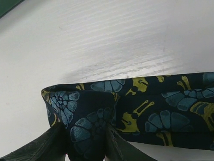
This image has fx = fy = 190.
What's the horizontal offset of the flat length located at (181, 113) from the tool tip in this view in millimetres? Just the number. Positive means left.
-81
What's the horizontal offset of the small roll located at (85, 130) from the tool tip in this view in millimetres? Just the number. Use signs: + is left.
-2
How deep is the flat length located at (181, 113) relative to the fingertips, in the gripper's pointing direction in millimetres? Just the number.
13
